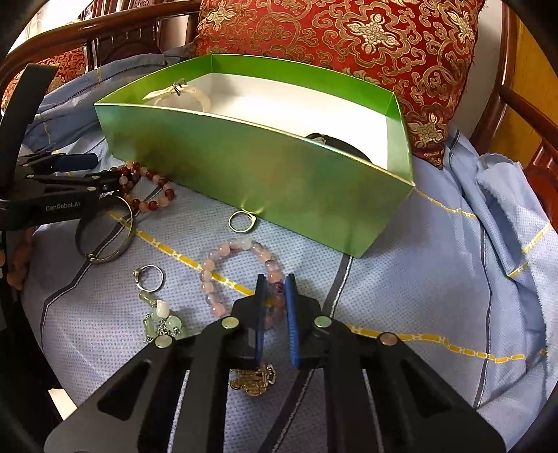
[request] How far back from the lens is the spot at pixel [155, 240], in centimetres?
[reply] about 13.3 centimetres
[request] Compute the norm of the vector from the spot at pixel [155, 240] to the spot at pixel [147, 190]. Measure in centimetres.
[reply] about 5.6 centimetres
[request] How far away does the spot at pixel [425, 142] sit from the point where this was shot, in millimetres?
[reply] about 220 millimetres
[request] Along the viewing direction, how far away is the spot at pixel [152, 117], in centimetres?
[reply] about 11.6 centimetres
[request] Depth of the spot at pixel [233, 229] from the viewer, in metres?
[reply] about 0.144 metres
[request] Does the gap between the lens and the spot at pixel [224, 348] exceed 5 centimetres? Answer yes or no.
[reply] yes
